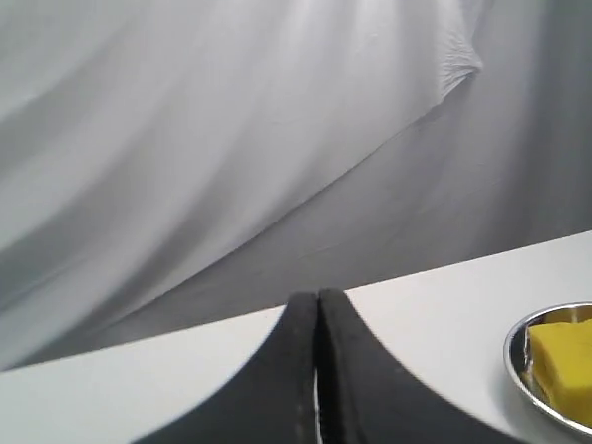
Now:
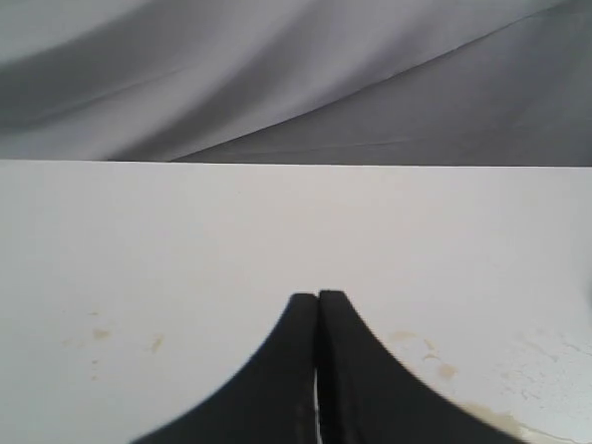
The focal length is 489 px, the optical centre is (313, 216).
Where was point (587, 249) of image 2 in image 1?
[481, 345]
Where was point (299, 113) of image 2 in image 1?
[233, 247]
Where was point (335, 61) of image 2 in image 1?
[254, 199]
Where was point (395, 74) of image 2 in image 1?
[307, 197]
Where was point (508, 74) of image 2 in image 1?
[399, 175]
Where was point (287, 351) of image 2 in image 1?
on the gripper
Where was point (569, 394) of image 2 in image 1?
out of view
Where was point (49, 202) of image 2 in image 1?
[34, 421]
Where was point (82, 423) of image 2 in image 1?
out of view
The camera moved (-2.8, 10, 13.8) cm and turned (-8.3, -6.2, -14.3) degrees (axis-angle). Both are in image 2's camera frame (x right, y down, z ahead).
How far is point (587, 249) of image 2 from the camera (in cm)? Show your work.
In image 1: (481, 345)
Lens distortion: small
Without the rotation = (481, 345) rotated by (8.3, 6.2, 14.3) degrees = (506, 320)
Parallax in x = 506 - 587 = -81 px
Pixels from centre = 506 - 313 = 193 px
Depth = (focal length * move right - pixels from centre * move ahead) / parallax = (489 * (-2.8) - 193 * 13.8) / (-81) = (-1369.2 - 2663.4) / (-81) = -4032.6 / (-81) = 49.8 cm
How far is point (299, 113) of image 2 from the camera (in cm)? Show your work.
In image 1: (233, 247)
Lens distortion: small
Without the rotation = (233, 247) rotated by (8.3, 6.2, 14.3) degrees = (290, 163)
Parallax in y = 163 - 113 = 50 px
Pixels from centre = 163 - 216 = -53 px
Depth = (focal length * move down - pixels from centre * move ahead) / parallax = (489 * 10 - (-53) * 13.8) / 50 = (4890 - (-731.4)) / 50 = 5621.4 / 50 = 112.4 cm
